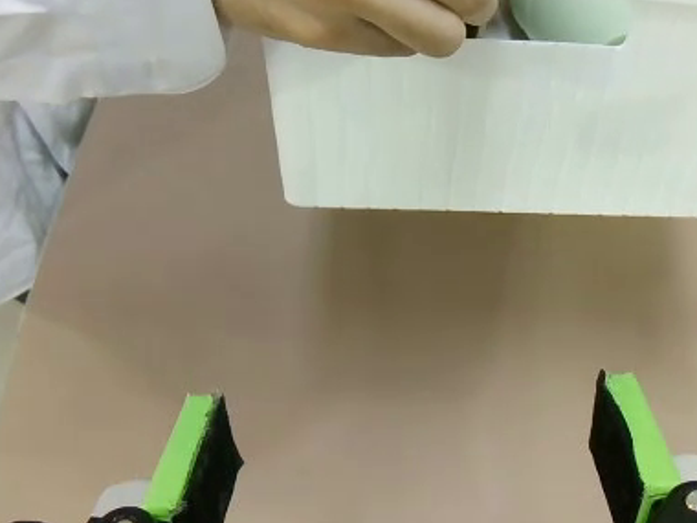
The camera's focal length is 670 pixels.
Give me the range from the camera to the spot at (41, 511). I need it in millimetres.
Answer:
448 mm
Please give distance of the spot at (290, 514) from the spot at (112, 129). I need it in millimetres.
Answer:
400 mm
depth from camera for the spot at (290, 514)
I need it in millimetres.
Answer:
436 mm
Distance of the spot at (66, 314) from the lens (millimetres)?
Answer:
525 mm
Order the spot at (96, 320) and the spot at (692, 21) by distance to the camera: which is closest?
Answer:
the spot at (692, 21)
